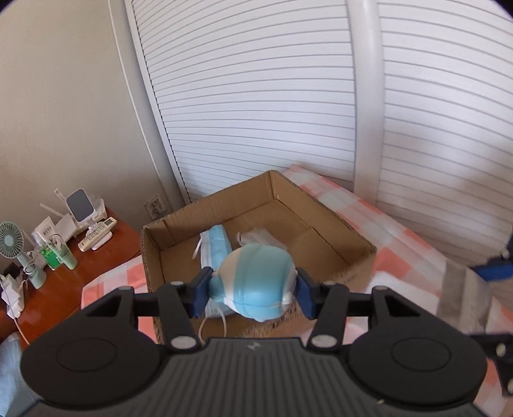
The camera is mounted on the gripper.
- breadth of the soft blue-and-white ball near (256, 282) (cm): 4.5
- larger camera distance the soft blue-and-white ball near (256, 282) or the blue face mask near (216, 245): blue face mask
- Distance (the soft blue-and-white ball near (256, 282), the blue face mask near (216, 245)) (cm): 24.0
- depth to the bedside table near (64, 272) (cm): 49.3
